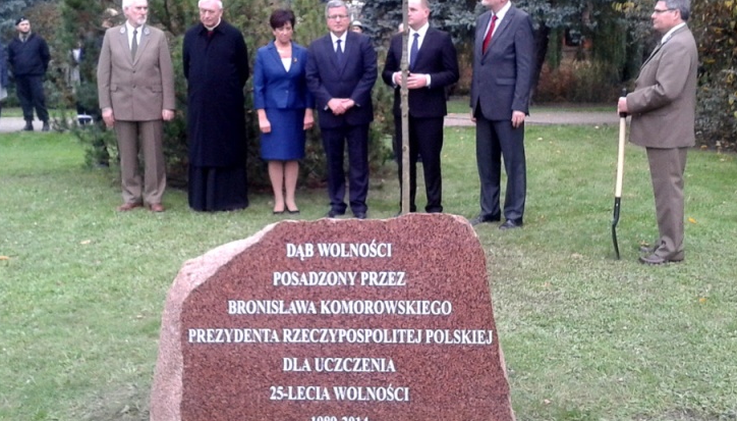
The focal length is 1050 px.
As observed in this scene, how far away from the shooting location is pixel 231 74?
380 inches

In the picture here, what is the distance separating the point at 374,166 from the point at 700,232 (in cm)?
386

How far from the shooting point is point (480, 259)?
13.1ft

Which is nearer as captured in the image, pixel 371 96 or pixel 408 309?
pixel 408 309

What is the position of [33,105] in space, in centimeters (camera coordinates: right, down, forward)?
(-592, -185, 1860)

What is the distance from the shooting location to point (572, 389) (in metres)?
5.32

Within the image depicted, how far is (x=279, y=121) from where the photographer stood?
960 centimetres

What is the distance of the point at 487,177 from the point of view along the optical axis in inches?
361

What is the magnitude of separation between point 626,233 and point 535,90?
1932cm

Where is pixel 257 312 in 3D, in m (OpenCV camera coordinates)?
(-0.43, 0.39, 4.04)

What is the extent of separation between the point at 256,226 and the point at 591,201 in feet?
11.7

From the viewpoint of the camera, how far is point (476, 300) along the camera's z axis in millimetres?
3986

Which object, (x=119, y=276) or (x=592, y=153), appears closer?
(x=119, y=276)

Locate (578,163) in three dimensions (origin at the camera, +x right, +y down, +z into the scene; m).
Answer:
(2.70, -0.60, 13.52)

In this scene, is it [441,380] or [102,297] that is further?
[102,297]

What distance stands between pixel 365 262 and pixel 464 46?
21.7m

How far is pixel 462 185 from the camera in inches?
469

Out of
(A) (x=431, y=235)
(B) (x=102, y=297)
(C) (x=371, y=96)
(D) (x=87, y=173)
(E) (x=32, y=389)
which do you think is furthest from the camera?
(D) (x=87, y=173)

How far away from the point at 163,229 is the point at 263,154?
1228 mm

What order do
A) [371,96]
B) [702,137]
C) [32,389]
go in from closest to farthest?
[32,389]
[371,96]
[702,137]

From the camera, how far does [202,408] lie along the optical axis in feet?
13.4

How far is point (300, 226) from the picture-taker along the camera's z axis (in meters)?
4.02

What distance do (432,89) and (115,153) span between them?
4.29m
